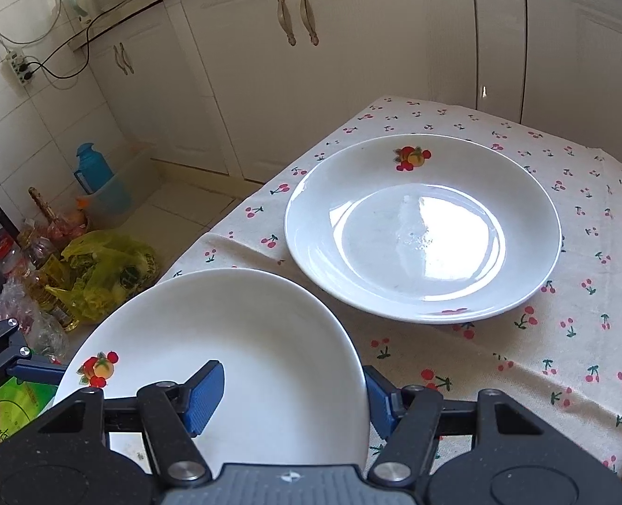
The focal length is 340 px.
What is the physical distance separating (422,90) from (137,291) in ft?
3.097

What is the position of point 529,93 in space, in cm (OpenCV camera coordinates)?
(37.2, -28.0, 46.4)

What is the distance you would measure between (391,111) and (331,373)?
1.089 ft

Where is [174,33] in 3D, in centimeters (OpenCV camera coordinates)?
(-38.6, -66.4, 83.2)

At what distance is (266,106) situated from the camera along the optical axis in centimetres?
87.5

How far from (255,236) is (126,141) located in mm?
1613

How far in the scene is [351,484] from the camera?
0.164 feet

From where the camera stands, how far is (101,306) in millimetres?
920

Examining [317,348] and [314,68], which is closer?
[317,348]

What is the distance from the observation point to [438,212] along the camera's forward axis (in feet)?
0.804

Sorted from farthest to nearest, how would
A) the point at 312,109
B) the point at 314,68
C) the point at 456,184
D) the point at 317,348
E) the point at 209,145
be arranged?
the point at 209,145
the point at 312,109
the point at 314,68
the point at 456,184
the point at 317,348

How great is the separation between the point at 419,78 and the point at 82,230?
1.315 meters

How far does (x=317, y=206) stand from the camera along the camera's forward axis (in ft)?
0.806

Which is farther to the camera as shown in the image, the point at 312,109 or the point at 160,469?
the point at 312,109

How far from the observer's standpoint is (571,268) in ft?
0.617

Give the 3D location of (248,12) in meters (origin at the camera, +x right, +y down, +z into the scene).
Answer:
(-0.135, -0.568, 0.668)

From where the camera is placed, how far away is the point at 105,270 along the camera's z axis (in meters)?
0.944

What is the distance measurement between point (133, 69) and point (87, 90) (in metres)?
0.425

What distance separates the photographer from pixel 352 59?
63.7 cm

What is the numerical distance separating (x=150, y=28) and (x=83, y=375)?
3.676 ft

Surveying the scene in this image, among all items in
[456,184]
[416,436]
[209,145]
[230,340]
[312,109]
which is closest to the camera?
[416,436]

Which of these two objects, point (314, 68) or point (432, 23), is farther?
point (314, 68)

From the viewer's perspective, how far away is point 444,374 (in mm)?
161
